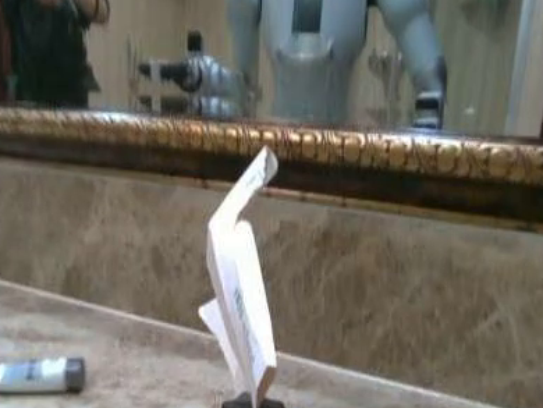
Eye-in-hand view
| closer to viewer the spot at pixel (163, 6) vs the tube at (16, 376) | tube at (16, 376) |
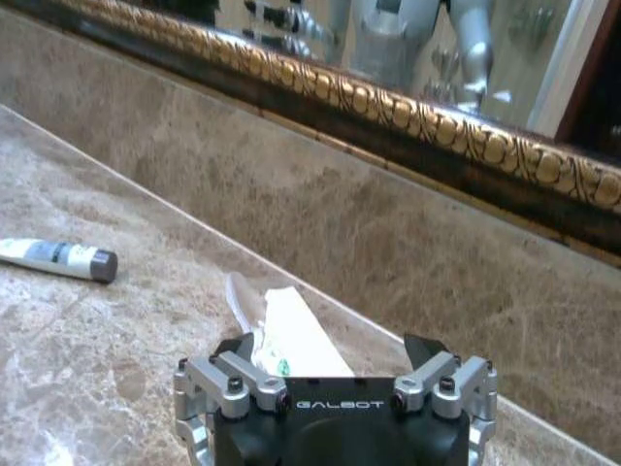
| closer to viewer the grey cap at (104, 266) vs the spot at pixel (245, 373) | spot at pixel (245, 373) |
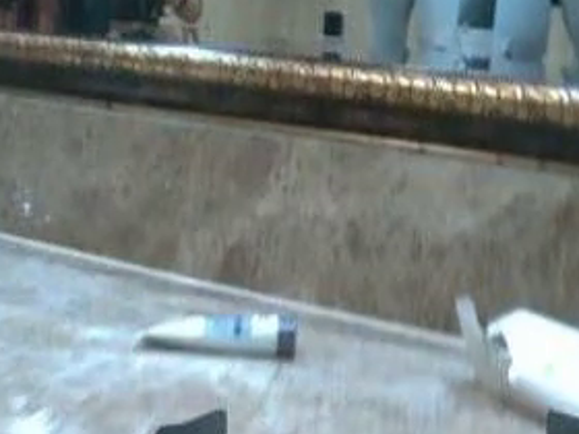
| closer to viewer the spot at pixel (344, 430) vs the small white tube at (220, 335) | spot at pixel (344, 430) |
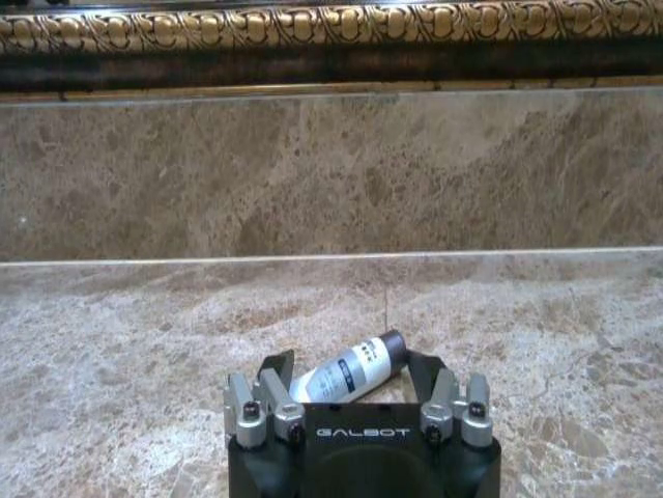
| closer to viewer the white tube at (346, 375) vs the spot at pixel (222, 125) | white tube at (346, 375) |
